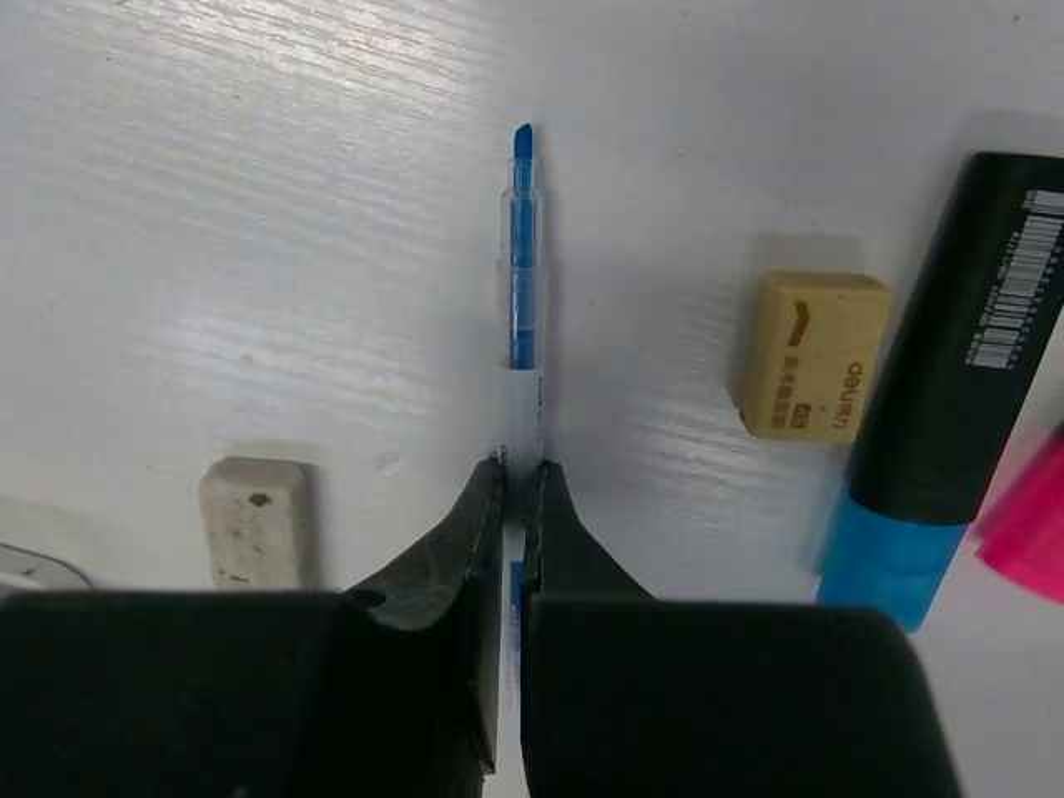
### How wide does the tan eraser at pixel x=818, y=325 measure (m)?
0.023 m

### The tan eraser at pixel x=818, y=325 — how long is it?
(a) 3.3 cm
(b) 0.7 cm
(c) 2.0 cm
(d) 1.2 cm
(a) 3.3 cm

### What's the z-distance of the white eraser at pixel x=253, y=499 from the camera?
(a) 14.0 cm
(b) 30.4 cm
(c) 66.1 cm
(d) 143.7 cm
(a) 14.0 cm

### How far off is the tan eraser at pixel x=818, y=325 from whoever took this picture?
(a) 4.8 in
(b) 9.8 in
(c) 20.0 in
(a) 4.8 in

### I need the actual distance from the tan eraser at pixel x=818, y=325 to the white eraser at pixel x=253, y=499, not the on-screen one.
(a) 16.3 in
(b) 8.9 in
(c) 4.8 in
(c) 4.8 in

